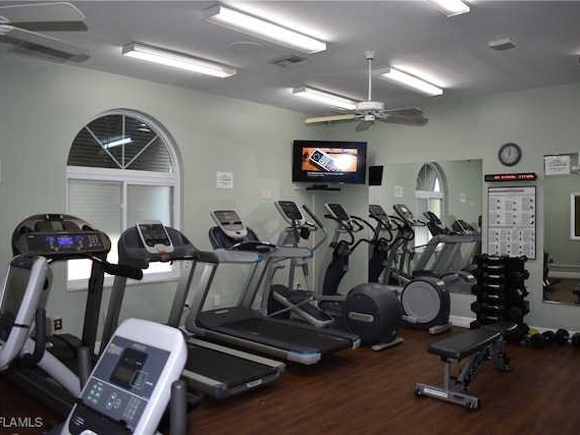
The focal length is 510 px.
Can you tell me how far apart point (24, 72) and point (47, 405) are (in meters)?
3.02

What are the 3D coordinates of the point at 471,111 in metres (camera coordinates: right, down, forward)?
(2.29, -1.34, 6.35)

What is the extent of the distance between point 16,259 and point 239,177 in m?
4.02

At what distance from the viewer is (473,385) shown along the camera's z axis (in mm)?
4212

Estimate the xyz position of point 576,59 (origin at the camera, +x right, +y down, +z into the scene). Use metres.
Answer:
(2.71, -1.50, 4.74)

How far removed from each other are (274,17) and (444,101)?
3507 millimetres

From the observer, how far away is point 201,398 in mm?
3492

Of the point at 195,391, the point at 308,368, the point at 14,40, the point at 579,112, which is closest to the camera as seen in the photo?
the point at 14,40

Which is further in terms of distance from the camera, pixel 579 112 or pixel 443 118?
pixel 443 118

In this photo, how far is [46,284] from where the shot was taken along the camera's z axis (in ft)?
9.09

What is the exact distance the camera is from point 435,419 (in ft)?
11.6

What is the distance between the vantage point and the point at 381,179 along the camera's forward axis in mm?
7248

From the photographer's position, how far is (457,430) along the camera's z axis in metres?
3.36

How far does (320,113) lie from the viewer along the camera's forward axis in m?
7.45

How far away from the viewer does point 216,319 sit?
545 cm

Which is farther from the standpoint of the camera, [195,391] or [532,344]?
[532,344]

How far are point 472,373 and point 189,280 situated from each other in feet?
8.77

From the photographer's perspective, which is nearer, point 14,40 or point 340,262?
point 14,40

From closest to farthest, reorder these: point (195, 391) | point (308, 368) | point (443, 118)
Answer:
point (195, 391) → point (308, 368) → point (443, 118)

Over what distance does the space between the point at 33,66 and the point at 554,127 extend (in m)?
5.55

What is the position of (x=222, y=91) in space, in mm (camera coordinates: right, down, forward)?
(-815, -1533, 6148)

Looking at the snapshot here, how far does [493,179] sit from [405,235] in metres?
1.42

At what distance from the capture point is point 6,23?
2.81 meters
